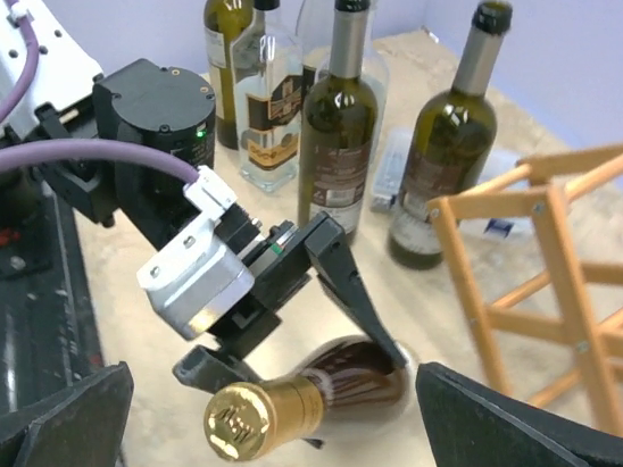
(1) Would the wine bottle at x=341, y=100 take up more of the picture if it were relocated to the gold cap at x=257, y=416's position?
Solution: yes
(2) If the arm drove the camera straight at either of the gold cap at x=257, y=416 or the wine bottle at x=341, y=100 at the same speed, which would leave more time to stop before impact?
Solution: the wine bottle
